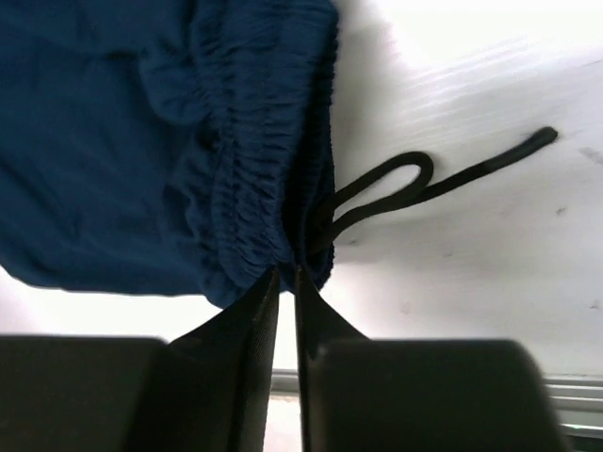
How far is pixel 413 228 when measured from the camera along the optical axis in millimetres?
190

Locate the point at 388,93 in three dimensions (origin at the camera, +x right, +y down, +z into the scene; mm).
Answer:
(38, -61, 161)

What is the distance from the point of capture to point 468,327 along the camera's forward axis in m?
0.210

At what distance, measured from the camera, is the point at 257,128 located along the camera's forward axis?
6.07 inches

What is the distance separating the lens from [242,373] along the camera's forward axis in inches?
2.95

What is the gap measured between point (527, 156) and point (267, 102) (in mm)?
111

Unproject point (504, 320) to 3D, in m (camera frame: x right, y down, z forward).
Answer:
(0.110, 0.048, 0.199)

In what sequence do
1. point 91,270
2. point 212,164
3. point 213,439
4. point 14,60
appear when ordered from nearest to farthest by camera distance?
point 213,439, point 212,164, point 14,60, point 91,270

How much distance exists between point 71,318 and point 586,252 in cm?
44.7

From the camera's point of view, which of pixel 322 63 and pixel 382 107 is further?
pixel 382 107

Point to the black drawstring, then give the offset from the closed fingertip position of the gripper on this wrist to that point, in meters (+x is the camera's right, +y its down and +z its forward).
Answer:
[415,188], offset (0.061, -0.037, 0.026)

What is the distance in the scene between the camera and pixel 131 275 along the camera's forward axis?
286mm

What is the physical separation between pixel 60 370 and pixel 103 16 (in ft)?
0.621

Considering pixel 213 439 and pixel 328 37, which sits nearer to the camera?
pixel 213 439

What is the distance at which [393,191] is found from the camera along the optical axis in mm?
184

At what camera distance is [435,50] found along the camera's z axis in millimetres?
146

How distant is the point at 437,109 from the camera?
157 millimetres

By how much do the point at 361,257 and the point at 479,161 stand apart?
81 mm

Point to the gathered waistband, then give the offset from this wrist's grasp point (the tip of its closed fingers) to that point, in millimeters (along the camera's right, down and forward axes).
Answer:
(255, 188), offset (-14, -35, 12)
